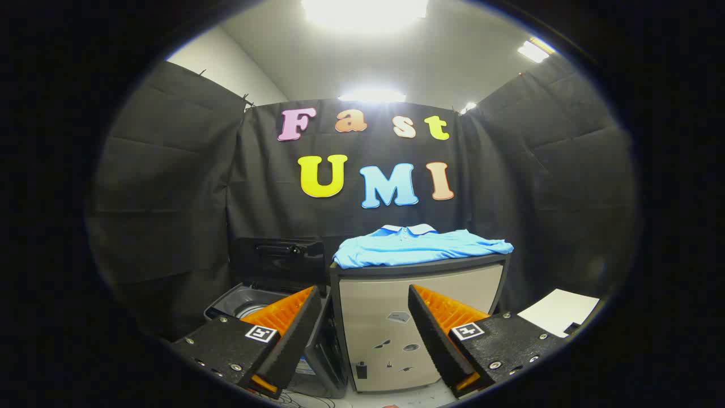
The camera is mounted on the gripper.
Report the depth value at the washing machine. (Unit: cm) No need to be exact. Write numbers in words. Forty-eight centimetres.
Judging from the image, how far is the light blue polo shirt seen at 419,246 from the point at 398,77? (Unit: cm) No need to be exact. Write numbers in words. Two hundred eighty-three centimetres.
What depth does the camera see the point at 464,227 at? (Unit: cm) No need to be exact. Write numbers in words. One hundred thirteen centimetres.
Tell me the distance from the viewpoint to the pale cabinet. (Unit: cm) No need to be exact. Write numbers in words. Thirty-five centimetres.
